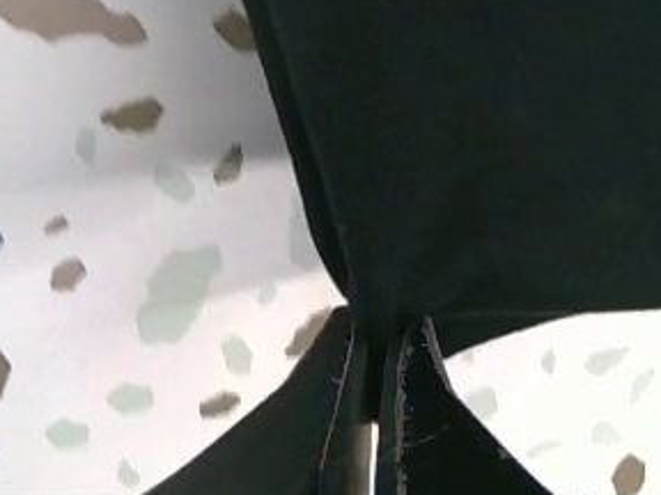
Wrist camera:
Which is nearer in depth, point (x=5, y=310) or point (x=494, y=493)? point (x=494, y=493)
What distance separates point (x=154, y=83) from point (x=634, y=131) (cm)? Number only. 11.6
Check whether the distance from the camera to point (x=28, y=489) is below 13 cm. No.
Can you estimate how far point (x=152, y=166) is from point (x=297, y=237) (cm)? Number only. 4.1
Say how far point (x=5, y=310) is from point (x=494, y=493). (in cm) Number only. 15.8
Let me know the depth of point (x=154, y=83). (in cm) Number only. 20.1
